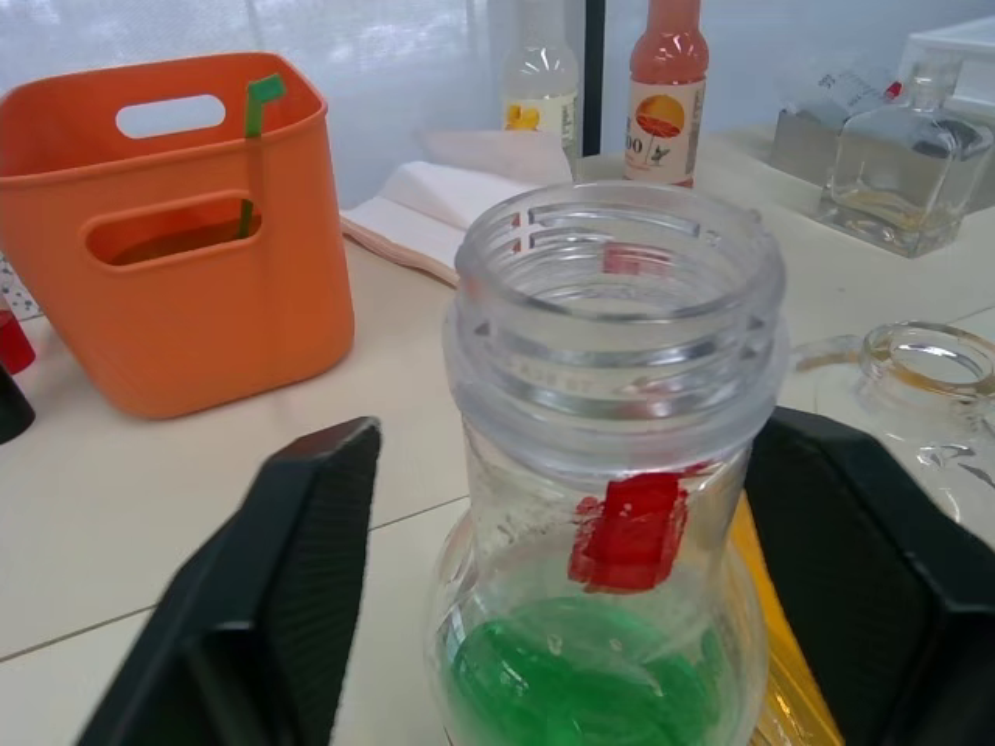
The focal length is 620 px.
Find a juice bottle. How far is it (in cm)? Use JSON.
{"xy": [669, 62], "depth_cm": 47.9}
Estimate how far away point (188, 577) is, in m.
0.07
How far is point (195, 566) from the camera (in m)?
0.07
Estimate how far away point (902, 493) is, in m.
0.07
